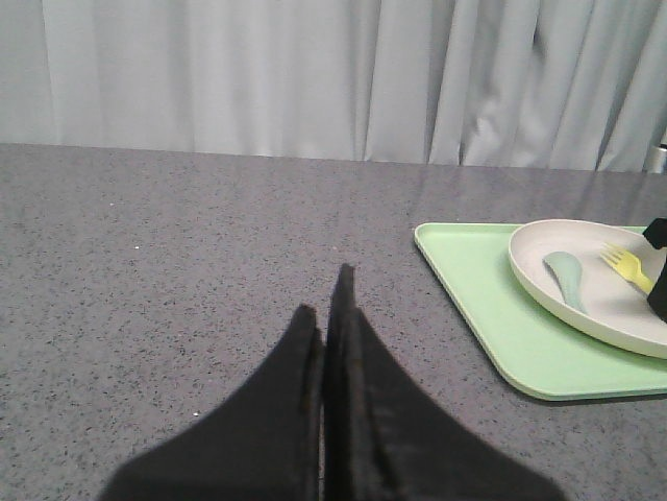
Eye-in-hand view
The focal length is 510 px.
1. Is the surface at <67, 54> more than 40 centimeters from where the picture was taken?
yes
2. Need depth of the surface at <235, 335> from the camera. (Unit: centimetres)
40.7 centimeters
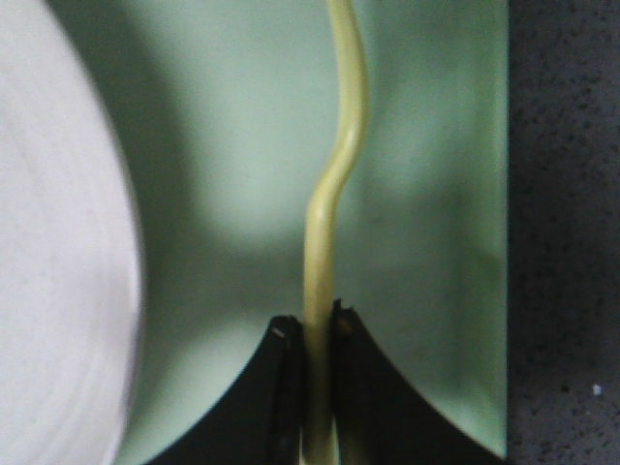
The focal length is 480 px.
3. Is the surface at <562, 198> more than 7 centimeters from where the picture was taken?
yes
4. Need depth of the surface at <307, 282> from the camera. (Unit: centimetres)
11.5 centimeters
